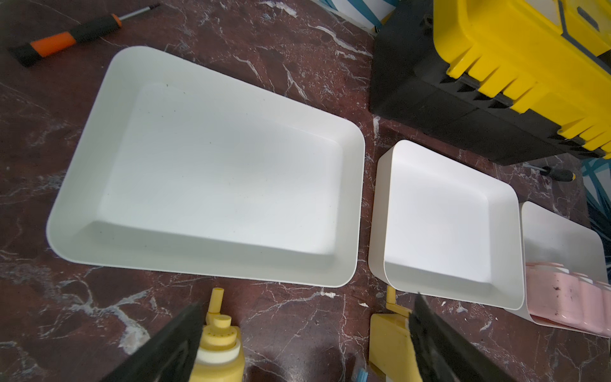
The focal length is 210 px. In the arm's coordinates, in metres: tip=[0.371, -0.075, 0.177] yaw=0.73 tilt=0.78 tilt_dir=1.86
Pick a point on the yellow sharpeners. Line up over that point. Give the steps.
Yellow sharpeners: at (217, 350)
Going straight down, the gripper lands at: (256, 274)
Gap right in the picture ≈ -0.032 m
Gap up in the picture ≈ -0.041 m
Picture right, in the arm's axes = (cos(yaw), sin(yaw)) = (cos(0.73), sin(0.73)) = (0.745, 0.667)
Picture up, in the arm's axes = (-sin(yaw), cos(yaw)) = (-0.667, 0.745)
Move = gap right × picture right + gap up × picture up = -0.032 × (0.745, 0.667) + (-0.041) × (-0.667, 0.745) = (0.004, -0.052) m
New position = tip + move = (0.371, -0.075) + (0.004, -0.052) = (0.375, -0.127) m
Length of the move = √(0.004² + (-0.052)²) = 0.052 m
Already lined up (within 0.02 m)? 0.052 ≥ 0.02, so no
